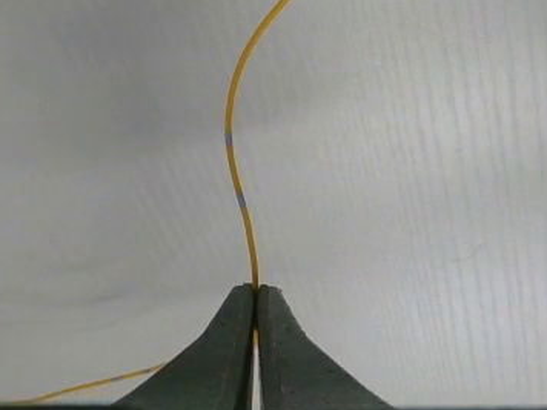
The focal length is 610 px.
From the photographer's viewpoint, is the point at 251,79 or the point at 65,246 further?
the point at 65,246

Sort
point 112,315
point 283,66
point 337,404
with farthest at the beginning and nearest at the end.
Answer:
point 112,315 → point 283,66 → point 337,404

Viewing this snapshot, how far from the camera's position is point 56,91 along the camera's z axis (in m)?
0.20

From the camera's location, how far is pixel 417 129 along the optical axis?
20.9 cm

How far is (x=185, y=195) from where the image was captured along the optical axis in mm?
220

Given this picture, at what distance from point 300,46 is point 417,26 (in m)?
0.04

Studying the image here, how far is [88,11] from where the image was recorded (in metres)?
0.19

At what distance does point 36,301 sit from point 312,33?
0.501 feet

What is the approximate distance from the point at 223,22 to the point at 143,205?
0.07 meters

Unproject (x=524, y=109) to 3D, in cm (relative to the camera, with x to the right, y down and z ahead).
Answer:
(8.3, -3.2, 20.5)

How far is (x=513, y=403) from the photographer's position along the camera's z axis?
26.8 centimetres

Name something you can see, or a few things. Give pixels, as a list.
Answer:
- yellow cable [229, 109]

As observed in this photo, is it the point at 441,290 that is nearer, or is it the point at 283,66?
the point at 283,66

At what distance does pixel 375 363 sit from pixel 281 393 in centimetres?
18.7

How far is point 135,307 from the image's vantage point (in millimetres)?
244

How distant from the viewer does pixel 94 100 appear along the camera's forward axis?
0.668ft

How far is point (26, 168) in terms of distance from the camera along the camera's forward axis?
0.21 meters

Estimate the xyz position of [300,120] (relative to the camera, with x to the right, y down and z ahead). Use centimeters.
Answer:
(0.8, -2.8, 20.7)
